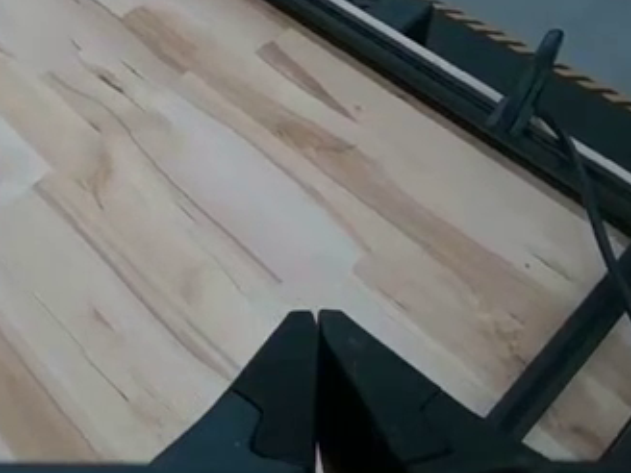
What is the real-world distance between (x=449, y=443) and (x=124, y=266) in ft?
1.208

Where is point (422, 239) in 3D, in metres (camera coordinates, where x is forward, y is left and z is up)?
(0.418, -0.068, -0.002)

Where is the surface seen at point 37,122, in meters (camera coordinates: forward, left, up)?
(0.467, 0.216, 0.089)

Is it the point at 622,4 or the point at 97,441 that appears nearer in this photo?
the point at 97,441

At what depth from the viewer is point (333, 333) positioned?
0.096 metres

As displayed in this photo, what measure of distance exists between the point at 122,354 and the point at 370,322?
153mm

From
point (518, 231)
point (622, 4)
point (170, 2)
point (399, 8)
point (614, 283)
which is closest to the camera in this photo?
point (614, 283)

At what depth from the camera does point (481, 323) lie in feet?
1.274

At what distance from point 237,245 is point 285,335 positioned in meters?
0.325

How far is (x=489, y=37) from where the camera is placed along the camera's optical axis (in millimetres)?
1868

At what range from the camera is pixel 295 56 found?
50.1 cm

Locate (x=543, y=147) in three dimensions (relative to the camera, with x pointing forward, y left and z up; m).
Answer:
(0.439, -0.153, 0.060)

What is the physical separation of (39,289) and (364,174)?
233mm

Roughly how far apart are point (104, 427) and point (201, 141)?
21.3cm

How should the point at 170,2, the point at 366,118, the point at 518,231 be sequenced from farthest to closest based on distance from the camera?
1. the point at 170,2
2. the point at 366,118
3. the point at 518,231

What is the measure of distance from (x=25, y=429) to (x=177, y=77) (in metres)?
0.284

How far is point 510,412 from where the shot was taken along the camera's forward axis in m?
0.349

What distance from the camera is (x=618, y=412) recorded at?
14.12 inches

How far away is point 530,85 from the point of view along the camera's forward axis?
0.437 m

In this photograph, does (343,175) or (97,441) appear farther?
(343,175)

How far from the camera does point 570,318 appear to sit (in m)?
0.384

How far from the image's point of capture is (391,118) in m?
0.469

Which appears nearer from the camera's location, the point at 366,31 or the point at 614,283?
the point at 614,283
